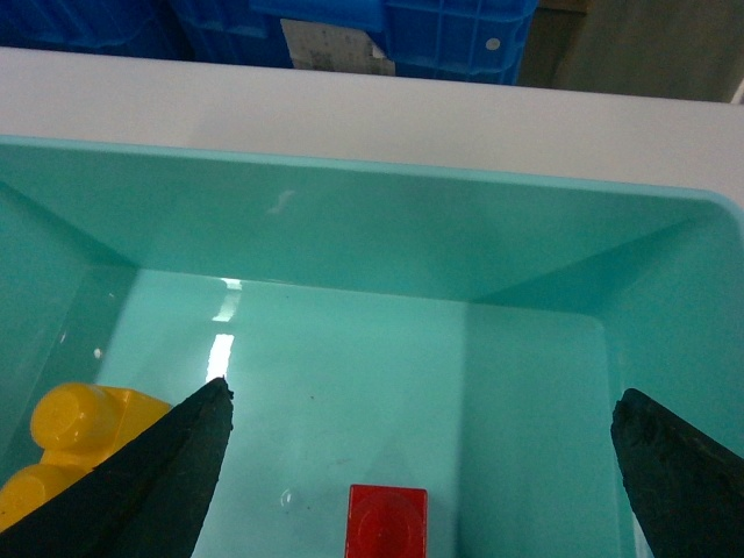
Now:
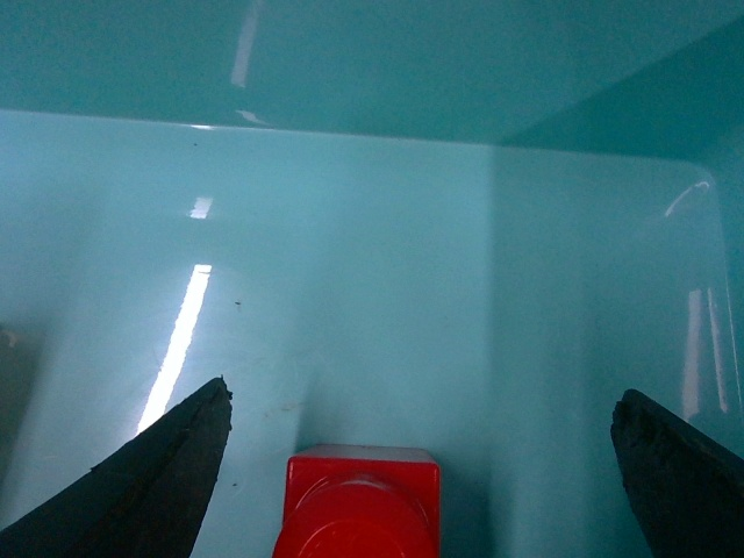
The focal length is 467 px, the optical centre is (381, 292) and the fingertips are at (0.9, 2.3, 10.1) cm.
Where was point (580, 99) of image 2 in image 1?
[522, 279]
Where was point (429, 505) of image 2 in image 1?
[422, 510]
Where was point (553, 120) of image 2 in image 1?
[506, 290]
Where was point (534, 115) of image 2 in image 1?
[493, 287]
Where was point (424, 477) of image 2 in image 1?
[419, 496]
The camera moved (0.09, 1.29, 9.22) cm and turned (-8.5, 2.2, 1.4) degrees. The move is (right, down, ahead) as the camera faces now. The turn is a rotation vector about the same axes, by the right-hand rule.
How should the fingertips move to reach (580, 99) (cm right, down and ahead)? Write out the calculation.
Match in image 1: (522, 279)
Lens distortion: small
With the camera's turn undone = (522, 279) rotated by (8.5, -2.2, -1.4) degrees = (503, 206)
Disparity in y = 206 - 99 = 107 px
Pixels from centre = 206 - 292 = -86 px
Depth = (focal length * move down - pixels from centre * move ahead) / disparity = (467 * 1.29 - (-86) * 9.22) / 107 = (602.43 - (-792.92)) / 107 = 1395.35 / 107 = 13.0 cm
Right of the camera = (x - centre x) * depth / focal length = (580 - 381) * 13.0 / 467 = 5.5 cm
Down from the camera = (y - centre y) * depth / focal length = (99 - 292) * 13.0 / 467 = -5.4 cm
Offset = (right, down, depth) - fingertips = (5.5, -5.4, 13.0) - (0.9, 2.3, 10.1) = (4.6, -7.7, 2.9) cm
Between the fingers? no
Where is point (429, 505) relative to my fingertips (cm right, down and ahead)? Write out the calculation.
Match in image 1: (422, 510)
Lens distortion: small
With the camera's turn undone = (422, 510) rotated by (8.5, -2.2, -1.4) degrees = (406, 429)
Disparity in y = 429 - 505 = -76 px
Pixels from centre = 429 - 292 = 137 px
Depth = (focal length * move down - pixels from centre * move ahead) / disparity = (467 * 1.29 - 137 * 9.22) / (-76) = (602.43 - 1263.14) / (-76) = -660.71 / (-76) = 8.7 cm
Right of the camera = (x - centre x) * depth / focal length = (429 - 381) * 8.7 / 467 = 0.9 cm
Down from the camera = (y - centre y) * depth / focal length = (505 - 292) * 8.7 / 467 = 4.0 cm
Offset = (right, down, depth) - fingertips = (0.9, 4.0, 8.7) - (0.9, 2.3, 10.1) = (0.0, 1.7, -1.4) cm
Between the fingers? yes
